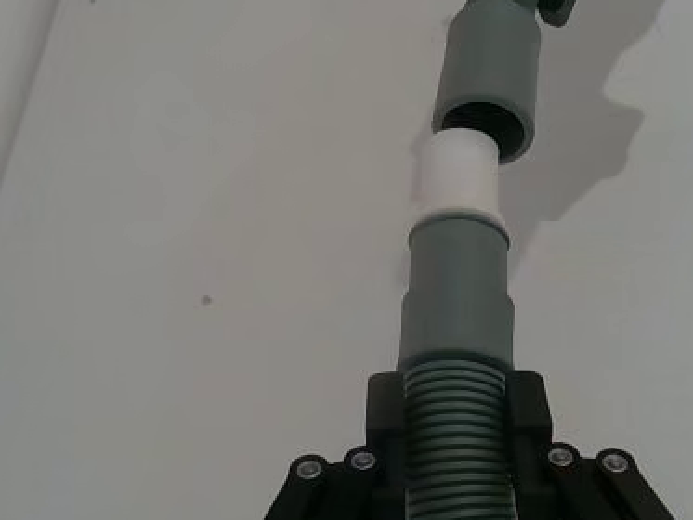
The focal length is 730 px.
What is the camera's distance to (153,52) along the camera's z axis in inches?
15.85

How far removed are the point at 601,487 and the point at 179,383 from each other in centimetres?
18.2

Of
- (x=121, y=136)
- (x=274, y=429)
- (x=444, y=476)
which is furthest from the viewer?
(x=121, y=136)

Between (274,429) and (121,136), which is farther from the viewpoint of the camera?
(121,136)

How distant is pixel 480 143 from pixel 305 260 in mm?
127

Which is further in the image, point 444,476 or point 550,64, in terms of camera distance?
point 550,64

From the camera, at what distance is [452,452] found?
141 mm

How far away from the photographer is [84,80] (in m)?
0.41

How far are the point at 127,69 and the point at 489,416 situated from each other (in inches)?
12.66

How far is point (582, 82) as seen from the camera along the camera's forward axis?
29.5 cm

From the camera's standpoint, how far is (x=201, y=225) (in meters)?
0.32

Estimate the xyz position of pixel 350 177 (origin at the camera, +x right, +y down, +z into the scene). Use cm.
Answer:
(0.2, -3.4, 30.7)

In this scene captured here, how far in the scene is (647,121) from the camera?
0.901ft

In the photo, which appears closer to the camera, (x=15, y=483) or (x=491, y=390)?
(x=491, y=390)

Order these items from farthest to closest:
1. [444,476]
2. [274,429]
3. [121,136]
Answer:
[121,136]
[274,429]
[444,476]

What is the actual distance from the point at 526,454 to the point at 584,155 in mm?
167

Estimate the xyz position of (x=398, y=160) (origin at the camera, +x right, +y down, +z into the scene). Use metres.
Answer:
(0.022, -0.040, 0.304)

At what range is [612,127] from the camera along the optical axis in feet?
0.91

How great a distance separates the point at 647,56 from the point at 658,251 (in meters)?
0.10

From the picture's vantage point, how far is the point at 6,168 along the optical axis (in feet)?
1.31

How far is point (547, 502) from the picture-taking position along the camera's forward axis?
0.13m

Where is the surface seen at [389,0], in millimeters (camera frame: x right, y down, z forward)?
(22, -126, 365)

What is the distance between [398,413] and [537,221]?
14.1cm
